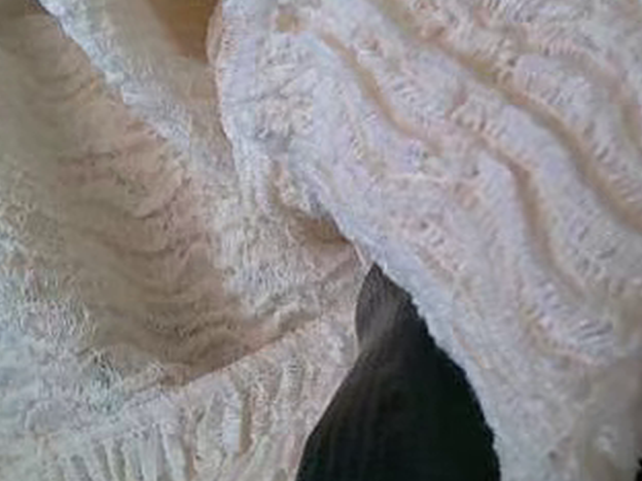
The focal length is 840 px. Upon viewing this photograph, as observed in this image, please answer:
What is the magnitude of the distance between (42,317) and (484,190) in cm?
7.0

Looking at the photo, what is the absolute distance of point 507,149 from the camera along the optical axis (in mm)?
59

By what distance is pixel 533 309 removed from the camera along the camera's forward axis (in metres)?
0.056

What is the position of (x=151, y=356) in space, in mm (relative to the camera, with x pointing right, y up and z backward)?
(-21, -14, -110)

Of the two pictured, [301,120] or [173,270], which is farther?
[173,270]

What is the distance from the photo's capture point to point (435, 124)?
2.43 inches

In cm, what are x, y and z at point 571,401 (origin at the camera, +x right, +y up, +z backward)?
(1.7, -1.1, -5.4)

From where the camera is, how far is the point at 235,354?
10.7cm

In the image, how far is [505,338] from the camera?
56 mm

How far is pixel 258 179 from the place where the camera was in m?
0.095

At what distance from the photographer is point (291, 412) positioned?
95 millimetres

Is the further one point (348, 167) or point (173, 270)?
point (173, 270)

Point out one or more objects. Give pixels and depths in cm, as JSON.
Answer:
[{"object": "cream cloth", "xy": [472, 81], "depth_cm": 6.2}]

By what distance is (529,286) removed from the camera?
56 millimetres

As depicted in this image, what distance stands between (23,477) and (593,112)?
86 mm

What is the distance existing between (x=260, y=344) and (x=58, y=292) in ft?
0.088

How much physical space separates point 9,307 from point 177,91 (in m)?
0.034
